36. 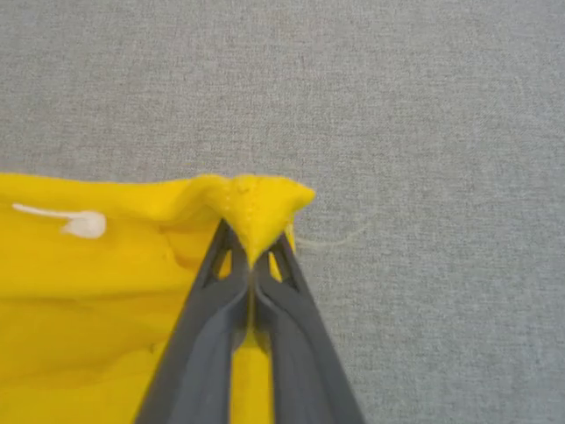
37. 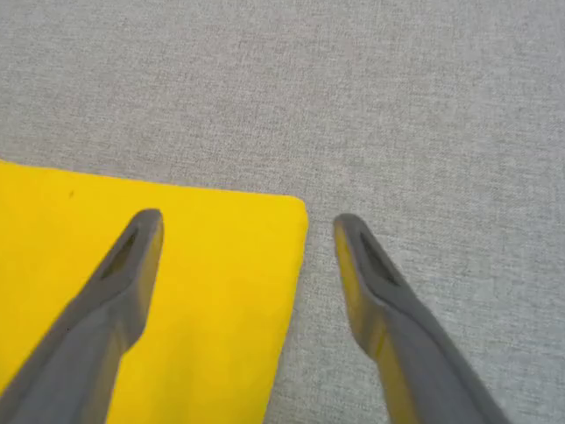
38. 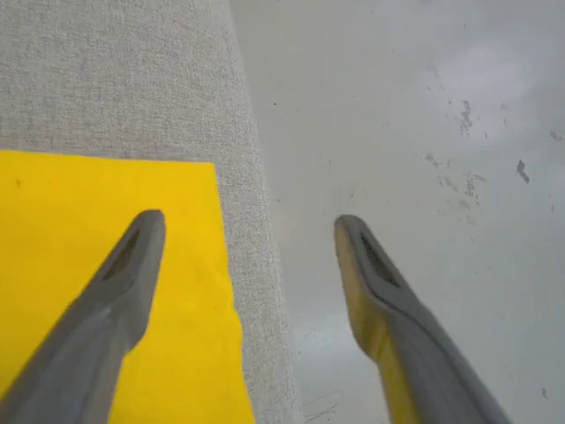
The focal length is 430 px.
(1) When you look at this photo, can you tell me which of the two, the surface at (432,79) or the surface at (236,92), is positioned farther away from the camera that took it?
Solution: the surface at (432,79)
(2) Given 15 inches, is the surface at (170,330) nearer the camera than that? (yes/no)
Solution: yes
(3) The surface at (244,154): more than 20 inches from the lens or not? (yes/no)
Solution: no
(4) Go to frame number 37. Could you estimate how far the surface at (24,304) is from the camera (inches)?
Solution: 6.3 inches
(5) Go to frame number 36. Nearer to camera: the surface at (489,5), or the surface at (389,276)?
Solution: the surface at (389,276)
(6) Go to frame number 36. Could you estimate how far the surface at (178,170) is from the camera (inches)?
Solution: 7.6 inches
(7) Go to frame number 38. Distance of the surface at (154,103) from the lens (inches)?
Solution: 8.9 inches
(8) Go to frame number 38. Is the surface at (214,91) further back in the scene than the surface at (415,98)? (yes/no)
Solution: no
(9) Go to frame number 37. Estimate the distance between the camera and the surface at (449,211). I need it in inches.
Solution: 7.5 inches
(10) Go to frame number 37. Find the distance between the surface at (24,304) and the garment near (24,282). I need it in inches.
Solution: 0.3 inches
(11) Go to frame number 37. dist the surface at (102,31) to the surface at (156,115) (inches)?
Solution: 3.2 inches
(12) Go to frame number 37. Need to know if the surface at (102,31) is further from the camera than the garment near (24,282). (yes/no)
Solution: yes
